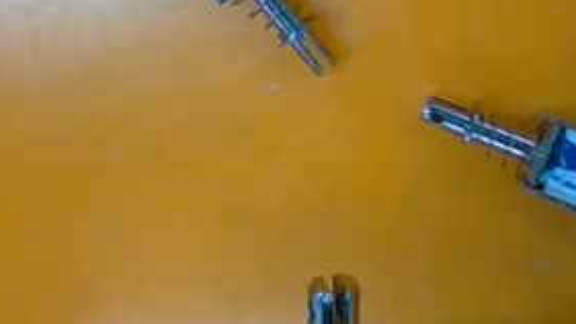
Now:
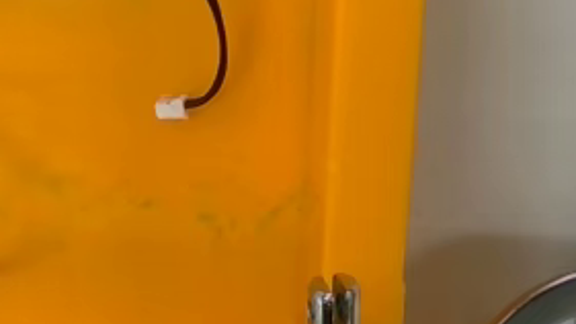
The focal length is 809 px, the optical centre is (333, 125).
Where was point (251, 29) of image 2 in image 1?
out of view
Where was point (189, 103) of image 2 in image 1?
out of view
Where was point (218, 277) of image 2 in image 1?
out of view
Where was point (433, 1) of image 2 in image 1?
out of view
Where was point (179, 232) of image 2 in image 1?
out of view
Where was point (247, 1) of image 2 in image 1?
out of view
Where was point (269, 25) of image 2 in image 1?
out of view
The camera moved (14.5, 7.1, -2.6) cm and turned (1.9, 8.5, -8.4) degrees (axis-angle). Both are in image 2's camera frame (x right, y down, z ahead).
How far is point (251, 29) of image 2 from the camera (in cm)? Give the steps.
Same point in image 1: out of view, so can't triangulate
Depth by eye ≈ 21.0 cm
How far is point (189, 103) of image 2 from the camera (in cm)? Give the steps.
Same point in image 1: out of view, so can't triangulate
Depth by eye ≈ 20.9 cm
